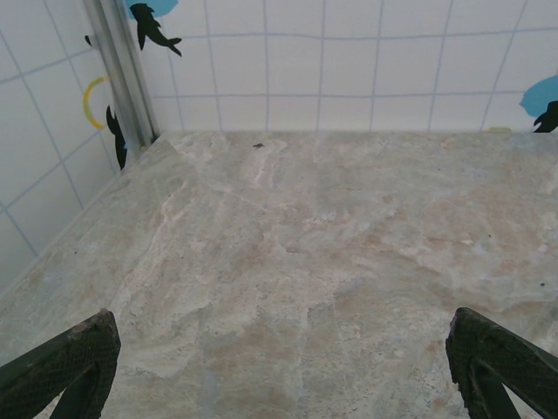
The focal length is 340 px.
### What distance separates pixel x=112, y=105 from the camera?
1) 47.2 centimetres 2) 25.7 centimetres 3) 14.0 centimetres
1

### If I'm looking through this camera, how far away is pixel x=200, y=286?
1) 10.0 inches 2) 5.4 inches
1

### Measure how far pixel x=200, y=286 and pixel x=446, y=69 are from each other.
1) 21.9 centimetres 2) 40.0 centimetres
2

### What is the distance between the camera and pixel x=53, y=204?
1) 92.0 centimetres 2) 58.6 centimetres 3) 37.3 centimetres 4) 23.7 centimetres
3

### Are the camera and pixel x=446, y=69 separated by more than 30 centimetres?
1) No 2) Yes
2

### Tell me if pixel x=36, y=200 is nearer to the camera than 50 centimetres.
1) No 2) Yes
2

